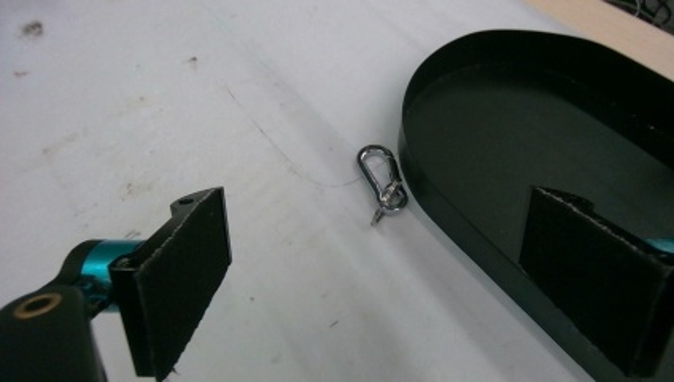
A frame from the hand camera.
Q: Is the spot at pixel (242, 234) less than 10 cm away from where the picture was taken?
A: no
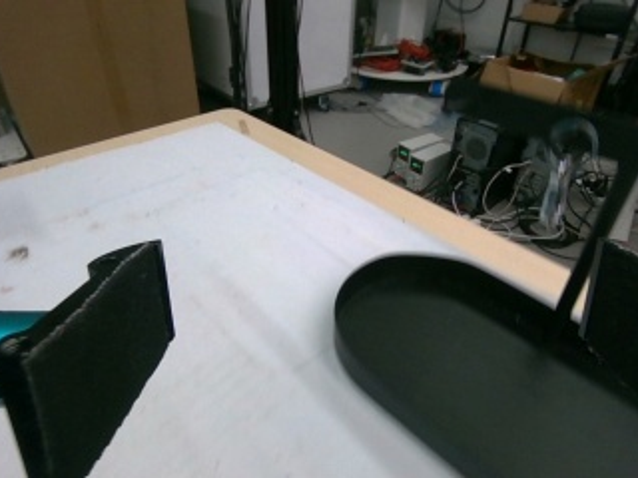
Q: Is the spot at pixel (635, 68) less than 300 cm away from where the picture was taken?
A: yes
